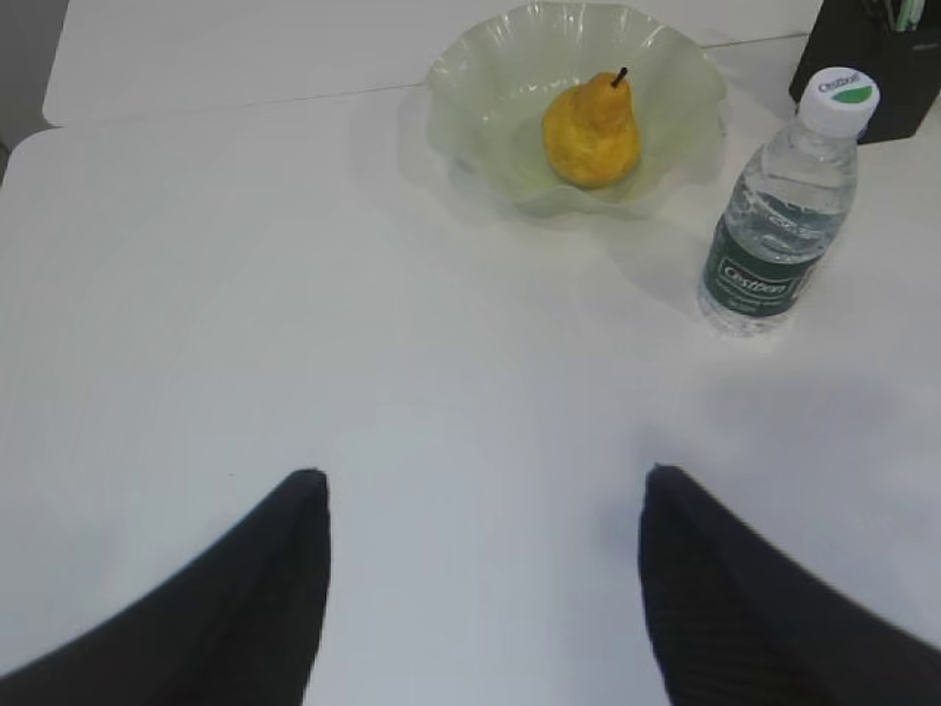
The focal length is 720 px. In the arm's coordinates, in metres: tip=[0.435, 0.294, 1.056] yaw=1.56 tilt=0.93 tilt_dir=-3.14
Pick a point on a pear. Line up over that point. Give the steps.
Pear: at (591, 130)
Where the gripper would land: (485, 702)
Gap right in the picture ≈ 0.073 m
Gap up in the picture ≈ 0.344 m
Picture right, in the arm's axes = (cos(yaw), sin(yaw)) = (cos(1.56), sin(1.56)) = (0.011, 1.000)
Picture up, in the arm's axes = (-sin(yaw), cos(yaw)) = (-1.000, 0.011)
Move = gap right × picture right + gap up × picture up = 0.073 × (0.011, 1.000) + 0.344 × (-1.000, 0.011) = (-0.343, 0.077) m
New position = tip + move = (0.435, 0.294) + (-0.343, 0.077) = (0.092, 0.371) m
Length of the move = √((-0.343)² + 0.077²) = 0.352 m
Lined up before the move (within 0.02 m)? 0.352 ≥ 0.02, so no
